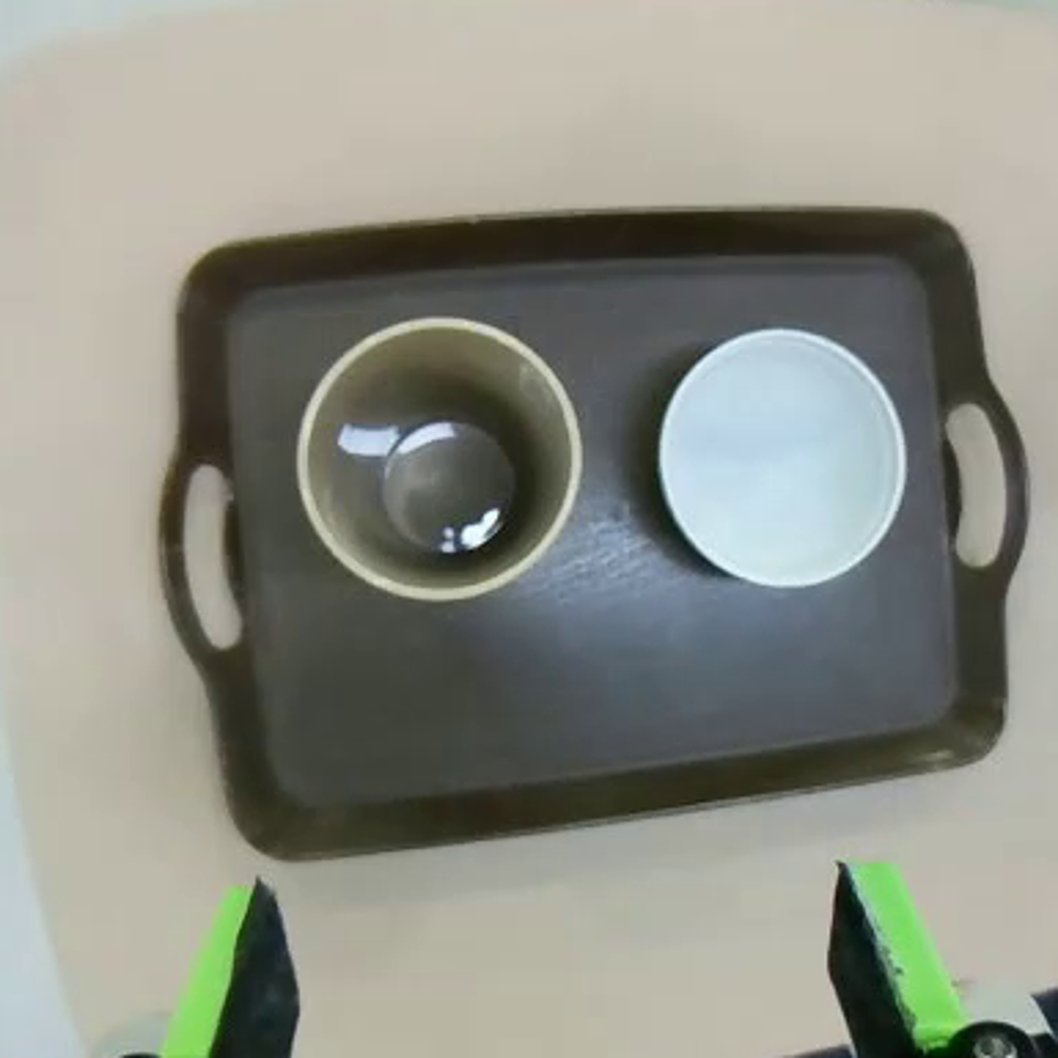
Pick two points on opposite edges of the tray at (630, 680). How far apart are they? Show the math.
Actual span ≈ 28.6 cm
Opposite edges: (557, 216), (628, 813)
Span in the image = √((628 − 557)² + (813 − 216)²) = 601 px
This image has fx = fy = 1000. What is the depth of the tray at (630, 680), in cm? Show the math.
Depth = focal length × actual span ÷ span in the image = 1000 × 28.6 ÷ 601 = 47.6 cm
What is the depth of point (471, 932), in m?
0.48
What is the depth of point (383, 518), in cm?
45.6
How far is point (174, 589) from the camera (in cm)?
41.1
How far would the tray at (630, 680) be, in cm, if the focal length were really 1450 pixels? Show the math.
Depth = focal length × actual span ÷ span in the image = 1450 × 28.6 ÷ 601 = 69.0 cm
